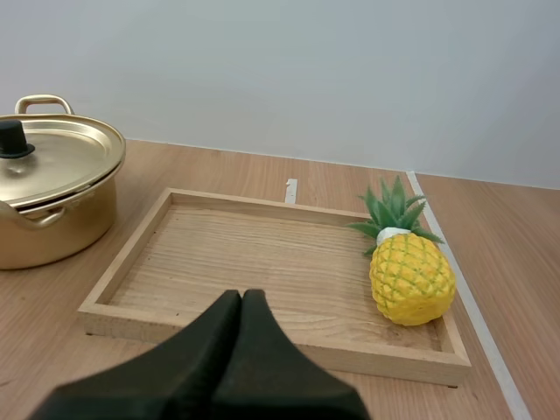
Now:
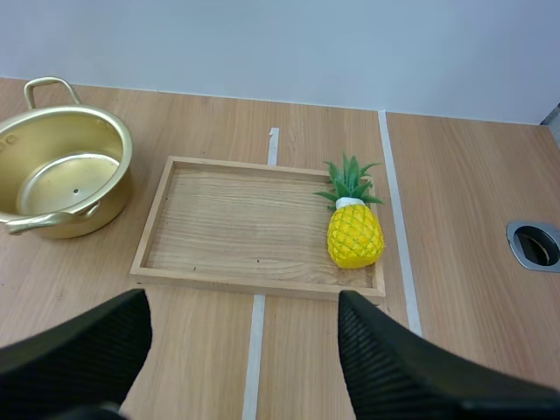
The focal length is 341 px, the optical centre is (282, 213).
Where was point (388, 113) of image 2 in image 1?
[417, 174]
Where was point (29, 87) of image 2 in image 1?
[23, 102]
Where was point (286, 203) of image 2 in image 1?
[309, 246]
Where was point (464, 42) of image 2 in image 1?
[497, 93]
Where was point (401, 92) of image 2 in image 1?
[431, 150]
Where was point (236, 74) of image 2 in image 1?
[253, 126]
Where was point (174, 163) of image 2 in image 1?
[172, 195]
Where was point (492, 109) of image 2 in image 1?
[533, 173]
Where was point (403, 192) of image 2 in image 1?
[455, 246]
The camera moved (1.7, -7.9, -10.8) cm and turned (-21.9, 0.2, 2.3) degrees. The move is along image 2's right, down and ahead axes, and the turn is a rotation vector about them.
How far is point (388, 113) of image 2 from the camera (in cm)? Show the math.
In image 1: (417, 174)
Lens distortion: small
With the camera's turn undone = (417, 174) rotated by (21.9, -0.2, -2.3) degrees = (429, 22)
Parallax in y = 22 - 113 = -91 px
Pixels from centre = 22 - 213 = -191 px
Depth = (focal length * move down - pixels from centre * move ahead) / parallax = (341 * (-7.9) - (-191) * (-10.8)) / (-91) = (-2693.9 - 2062.8) / (-91) = -4756.7 / (-91) = 52.3 cm
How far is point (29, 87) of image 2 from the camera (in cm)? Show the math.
In image 1: (23, 102)
Lens distortion: small
With the camera's turn undone = (23, 102) rotated by (21.9, -0.2, -2.3) degrees = (-48, -58)
Parallax in y = -58 - 87 = -145 px
Pixels from centre = -58 - 213 = -271 px
Depth = (focal length * move down - pixels from centre * move ahead) / parallax = (341 * (-7.9) - (-271) * (-10.8)) / (-145) = (-2693.9 - 2926.8) / (-145) = -5620.7 / (-145) = 38.8 cm
